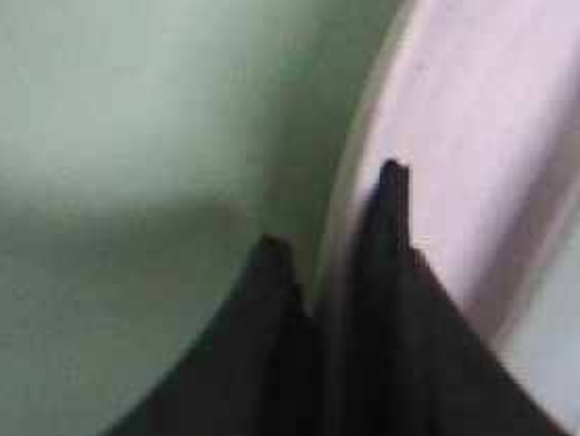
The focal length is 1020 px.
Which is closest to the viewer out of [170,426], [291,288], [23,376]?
[170,426]

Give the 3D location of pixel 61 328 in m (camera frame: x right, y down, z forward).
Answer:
(-0.029, 0.014, 0.138)

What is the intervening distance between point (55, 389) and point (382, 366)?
0.054m

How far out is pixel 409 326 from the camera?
0.319 feet

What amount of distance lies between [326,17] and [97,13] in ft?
0.138

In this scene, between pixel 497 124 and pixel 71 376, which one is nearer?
pixel 71 376

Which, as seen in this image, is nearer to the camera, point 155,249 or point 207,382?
point 207,382

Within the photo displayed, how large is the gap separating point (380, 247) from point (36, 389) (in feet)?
0.165

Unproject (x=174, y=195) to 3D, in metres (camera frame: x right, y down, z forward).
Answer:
(-0.017, -0.003, 0.149)

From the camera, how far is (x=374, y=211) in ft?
0.397

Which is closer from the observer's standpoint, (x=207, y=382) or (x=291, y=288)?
(x=207, y=382)

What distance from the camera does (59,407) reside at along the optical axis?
0.452ft

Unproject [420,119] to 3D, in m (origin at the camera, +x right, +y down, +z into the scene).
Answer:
(0.019, -0.014, 0.151)

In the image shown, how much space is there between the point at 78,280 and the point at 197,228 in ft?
0.065

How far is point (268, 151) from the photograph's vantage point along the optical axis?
0.522 feet

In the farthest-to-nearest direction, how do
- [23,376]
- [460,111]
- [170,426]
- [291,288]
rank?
[460,111], [23,376], [291,288], [170,426]

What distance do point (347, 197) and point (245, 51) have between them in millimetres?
42

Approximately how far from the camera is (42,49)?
0.446ft

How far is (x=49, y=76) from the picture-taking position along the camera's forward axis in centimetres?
13.6

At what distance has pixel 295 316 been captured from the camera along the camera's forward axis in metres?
0.111

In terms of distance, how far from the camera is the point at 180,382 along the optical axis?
89 millimetres

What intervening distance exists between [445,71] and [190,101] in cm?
3.8

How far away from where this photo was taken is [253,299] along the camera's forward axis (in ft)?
0.350
